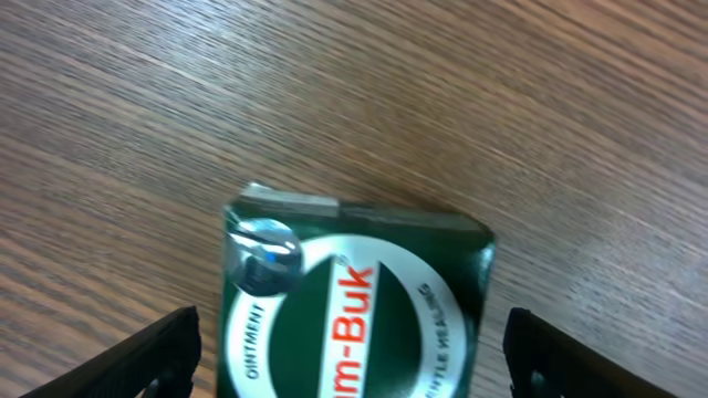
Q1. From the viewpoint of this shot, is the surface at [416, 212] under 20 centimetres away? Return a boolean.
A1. true

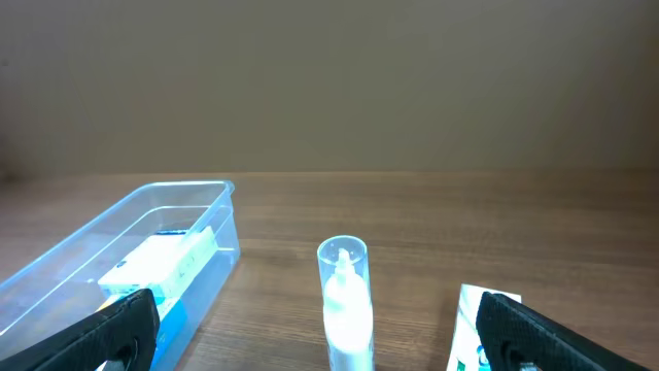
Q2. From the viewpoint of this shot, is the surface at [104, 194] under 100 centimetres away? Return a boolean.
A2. true

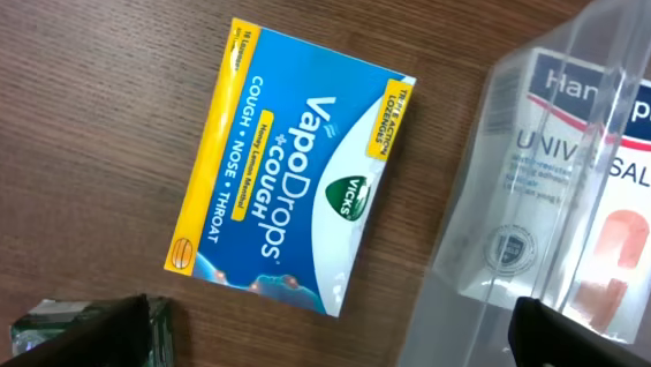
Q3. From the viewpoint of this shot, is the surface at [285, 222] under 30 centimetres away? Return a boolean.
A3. true

